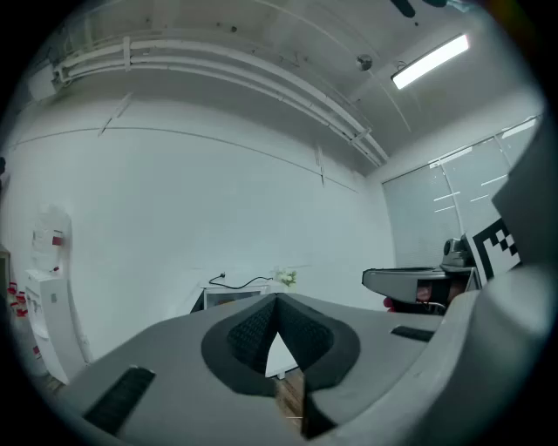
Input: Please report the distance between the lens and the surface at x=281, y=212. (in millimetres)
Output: 1306 millimetres
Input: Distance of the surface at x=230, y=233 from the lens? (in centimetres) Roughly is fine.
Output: 102 centimetres
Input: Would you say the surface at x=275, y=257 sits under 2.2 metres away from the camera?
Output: yes
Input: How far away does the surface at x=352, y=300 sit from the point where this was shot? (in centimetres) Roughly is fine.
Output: 154 centimetres
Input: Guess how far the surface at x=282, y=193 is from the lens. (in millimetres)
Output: 1365 millimetres
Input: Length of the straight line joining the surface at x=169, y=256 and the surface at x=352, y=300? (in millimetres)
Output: 2141 millimetres
